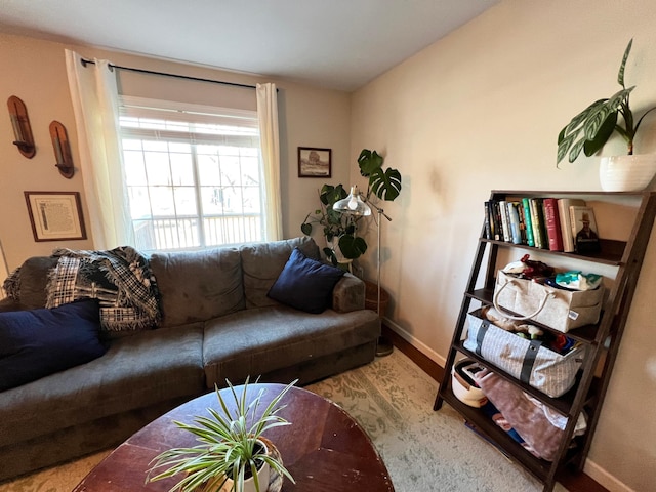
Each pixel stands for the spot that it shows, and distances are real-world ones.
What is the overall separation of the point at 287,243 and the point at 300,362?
1.05m

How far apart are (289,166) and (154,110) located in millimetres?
1227

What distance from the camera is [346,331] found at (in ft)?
6.18

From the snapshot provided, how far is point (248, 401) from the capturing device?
1.12m

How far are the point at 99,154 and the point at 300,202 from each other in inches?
67.1

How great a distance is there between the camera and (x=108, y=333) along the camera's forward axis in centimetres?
172

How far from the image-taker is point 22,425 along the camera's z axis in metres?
1.18

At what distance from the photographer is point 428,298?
2.22 metres

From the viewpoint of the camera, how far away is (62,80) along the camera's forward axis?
6.51 ft

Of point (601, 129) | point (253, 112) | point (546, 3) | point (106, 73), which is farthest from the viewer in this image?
point (253, 112)

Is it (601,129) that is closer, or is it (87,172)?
(601,129)

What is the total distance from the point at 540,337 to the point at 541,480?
2.04 feet

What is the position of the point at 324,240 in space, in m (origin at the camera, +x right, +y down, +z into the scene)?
(-0.04, -0.06, 3.09)

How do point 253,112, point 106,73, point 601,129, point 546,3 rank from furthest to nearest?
point 253,112, point 106,73, point 546,3, point 601,129

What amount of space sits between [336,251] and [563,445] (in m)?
2.03

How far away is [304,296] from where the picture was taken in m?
2.04

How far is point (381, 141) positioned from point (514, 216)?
1.51 meters

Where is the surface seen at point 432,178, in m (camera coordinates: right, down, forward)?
(0.80, -0.51, 2.07)

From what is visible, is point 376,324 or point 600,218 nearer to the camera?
point 600,218

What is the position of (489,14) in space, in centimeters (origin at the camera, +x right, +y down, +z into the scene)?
(93, -134, 156)

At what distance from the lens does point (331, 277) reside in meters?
2.09

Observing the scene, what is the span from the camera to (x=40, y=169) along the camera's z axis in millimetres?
2027

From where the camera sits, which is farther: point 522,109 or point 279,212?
point 279,212
